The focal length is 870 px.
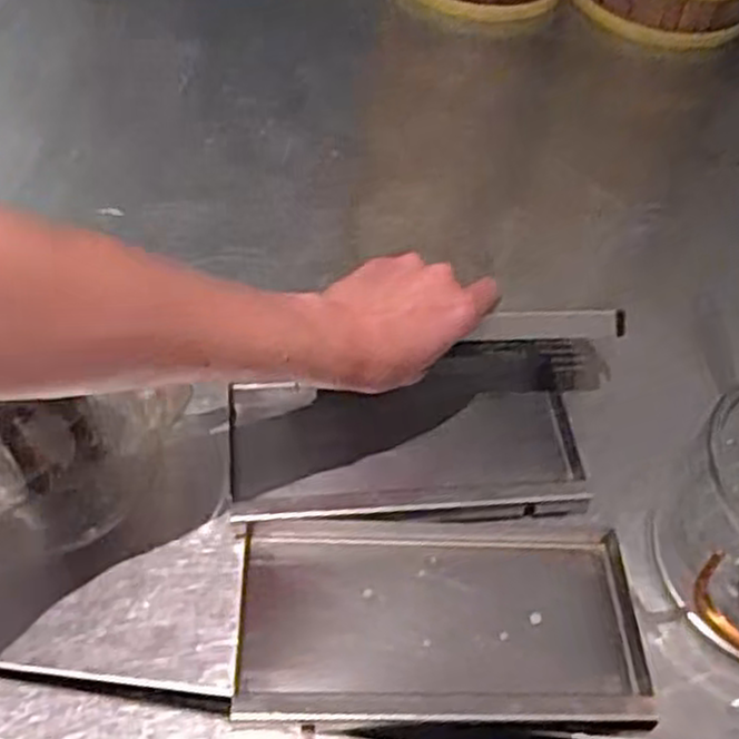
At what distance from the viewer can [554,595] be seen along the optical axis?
0.496 metres

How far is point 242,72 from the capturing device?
80.5cm

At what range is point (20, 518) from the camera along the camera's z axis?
50.5 cm

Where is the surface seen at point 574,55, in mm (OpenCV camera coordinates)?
(209, -319, 891)

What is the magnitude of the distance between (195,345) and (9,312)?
0.089 m

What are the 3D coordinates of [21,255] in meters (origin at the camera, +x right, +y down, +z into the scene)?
(-0.118, -0.039, 0.301)

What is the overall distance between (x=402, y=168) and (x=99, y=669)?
451 millimetres

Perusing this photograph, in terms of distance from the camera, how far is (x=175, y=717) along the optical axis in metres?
0.428

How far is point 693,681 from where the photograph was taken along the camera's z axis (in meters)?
0.473

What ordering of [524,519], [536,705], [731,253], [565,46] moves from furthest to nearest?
[565,46] → [731,253] → [524,519] → [536,705]

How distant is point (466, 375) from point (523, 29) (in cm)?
47.7

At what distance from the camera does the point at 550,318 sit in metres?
0.532

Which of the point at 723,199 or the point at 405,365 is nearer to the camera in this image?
the point at 405,365

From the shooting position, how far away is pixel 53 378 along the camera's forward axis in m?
0.338

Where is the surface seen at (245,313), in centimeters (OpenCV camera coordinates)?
(-5.5, -2.5, 38.6)

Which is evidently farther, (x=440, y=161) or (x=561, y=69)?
(x=561, y=69)

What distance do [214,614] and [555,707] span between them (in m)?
0.191

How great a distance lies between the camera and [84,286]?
1.039 ft

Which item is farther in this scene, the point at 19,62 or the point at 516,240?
the point at 19,62

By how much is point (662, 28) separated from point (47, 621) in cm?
79.6

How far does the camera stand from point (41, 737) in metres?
0.420

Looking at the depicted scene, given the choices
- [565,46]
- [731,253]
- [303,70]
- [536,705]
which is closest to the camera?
[536,705]

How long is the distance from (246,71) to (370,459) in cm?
43.2
